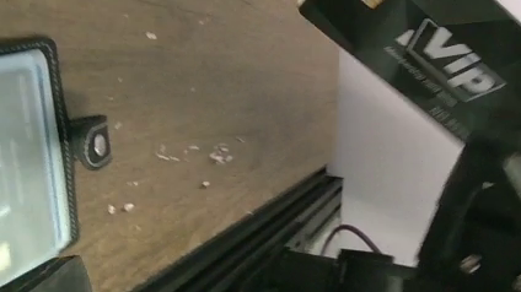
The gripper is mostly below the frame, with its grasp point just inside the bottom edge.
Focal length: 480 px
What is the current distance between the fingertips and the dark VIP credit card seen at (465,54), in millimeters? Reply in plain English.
Measured at the fingertips, my distance to the dark VIP credit card seen at (465,54) is 76 mm.
